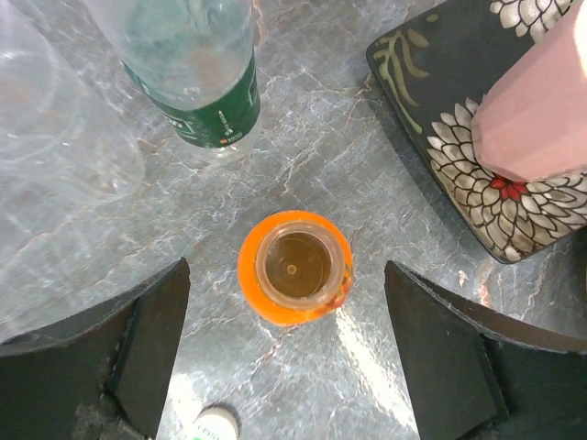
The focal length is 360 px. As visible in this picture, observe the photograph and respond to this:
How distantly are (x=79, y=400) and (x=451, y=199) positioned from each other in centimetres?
23.9

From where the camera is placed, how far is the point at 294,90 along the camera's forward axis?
0.284 m

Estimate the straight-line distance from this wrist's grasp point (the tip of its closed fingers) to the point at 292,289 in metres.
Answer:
0.013

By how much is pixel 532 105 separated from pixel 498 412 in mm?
182

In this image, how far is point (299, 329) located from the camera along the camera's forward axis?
0.254 metres

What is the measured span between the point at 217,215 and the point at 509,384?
0.224 meters

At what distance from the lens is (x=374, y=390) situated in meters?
0.249

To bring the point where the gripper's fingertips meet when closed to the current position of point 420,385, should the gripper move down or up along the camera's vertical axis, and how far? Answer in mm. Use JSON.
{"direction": "down", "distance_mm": 31}

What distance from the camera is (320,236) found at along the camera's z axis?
0.516 ft

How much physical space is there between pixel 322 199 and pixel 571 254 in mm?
195

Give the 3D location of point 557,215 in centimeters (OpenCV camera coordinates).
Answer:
(19.2, -0.4, 25.7)

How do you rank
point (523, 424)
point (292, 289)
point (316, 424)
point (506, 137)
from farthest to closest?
point (316, 424), point (506, 137), point (292, 289), point (523, 424)

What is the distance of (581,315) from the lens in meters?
0.262

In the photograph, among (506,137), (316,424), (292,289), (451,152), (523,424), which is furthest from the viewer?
(451,152)

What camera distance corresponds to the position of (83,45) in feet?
0.936

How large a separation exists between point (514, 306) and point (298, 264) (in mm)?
196

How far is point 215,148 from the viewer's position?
21.7 centimetres

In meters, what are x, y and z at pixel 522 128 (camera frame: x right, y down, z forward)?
(0.132, -0.053, 0.204)

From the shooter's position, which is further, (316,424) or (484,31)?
(484,31)

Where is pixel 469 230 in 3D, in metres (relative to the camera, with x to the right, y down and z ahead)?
(0.134, 0.007, 0.270)

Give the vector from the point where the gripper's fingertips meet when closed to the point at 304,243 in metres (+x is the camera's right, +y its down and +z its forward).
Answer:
(0.008, -0.011, 0.011)

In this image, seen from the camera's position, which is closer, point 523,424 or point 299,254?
point 523,424

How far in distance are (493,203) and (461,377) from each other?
0.215 meters

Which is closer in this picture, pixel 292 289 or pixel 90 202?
pixel 292 289

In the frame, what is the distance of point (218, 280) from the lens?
0.258 meters

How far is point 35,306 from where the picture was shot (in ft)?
0.824

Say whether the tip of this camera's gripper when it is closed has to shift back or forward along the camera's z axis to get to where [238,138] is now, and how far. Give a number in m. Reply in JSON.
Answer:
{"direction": "forward", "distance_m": 0.066}
